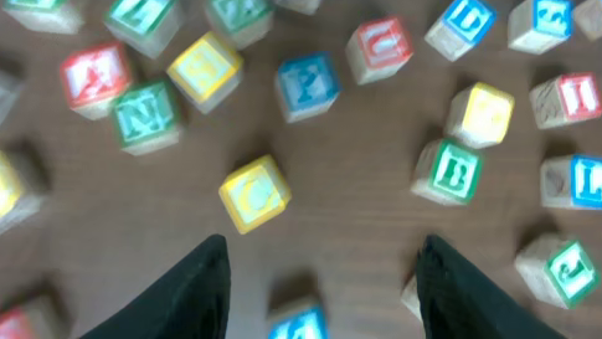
Does the ray from the fingers go within 4 cm of the yellow-faced cube at (x=256, y=191)?
No
Determine how far the end effector tips are from the blue-edged cube at (x=305, y=83). Reply in plain English.
Around 16.5 cm to the blue-edged cube at (x=305, y=83).
how much further forward from fingertips to the yellow-faced cube at (x=256, y=191)
Reply in plain English.
That'd be 11.8 cm.
